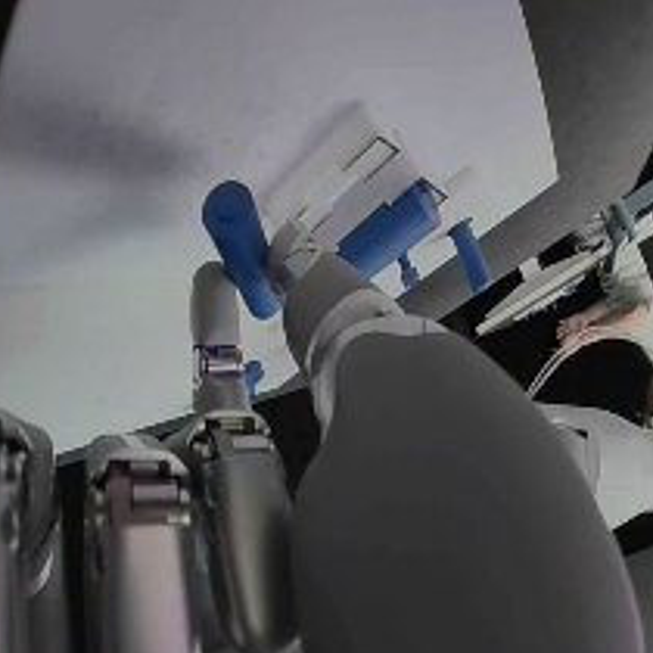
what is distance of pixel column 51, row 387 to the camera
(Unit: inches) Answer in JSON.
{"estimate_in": 7.5}
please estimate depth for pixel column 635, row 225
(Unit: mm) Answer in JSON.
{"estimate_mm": 1135}
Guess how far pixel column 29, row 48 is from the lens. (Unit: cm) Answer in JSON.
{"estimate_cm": 7.0}
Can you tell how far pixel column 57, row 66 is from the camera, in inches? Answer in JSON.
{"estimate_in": 3.1}
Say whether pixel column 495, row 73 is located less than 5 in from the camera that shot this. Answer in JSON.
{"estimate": false}
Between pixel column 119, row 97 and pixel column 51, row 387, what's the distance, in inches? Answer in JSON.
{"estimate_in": 6.0}
